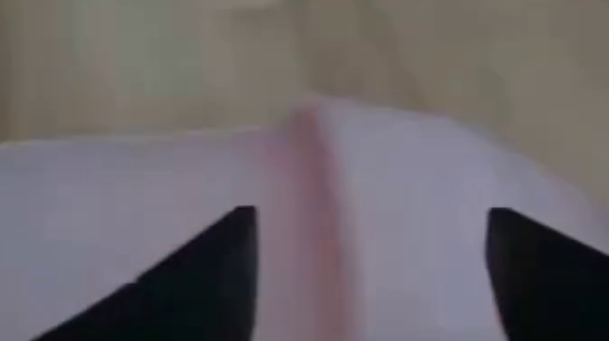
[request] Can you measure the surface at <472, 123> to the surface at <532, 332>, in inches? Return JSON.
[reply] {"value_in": 8.1}
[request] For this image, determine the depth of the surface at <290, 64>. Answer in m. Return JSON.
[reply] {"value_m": 0.275}
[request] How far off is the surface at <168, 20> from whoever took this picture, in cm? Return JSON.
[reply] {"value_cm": 27.2}
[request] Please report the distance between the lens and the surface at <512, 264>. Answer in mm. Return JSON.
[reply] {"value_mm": 94}
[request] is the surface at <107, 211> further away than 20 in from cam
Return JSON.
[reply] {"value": false}
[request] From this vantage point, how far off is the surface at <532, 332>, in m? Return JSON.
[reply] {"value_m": 0.089}
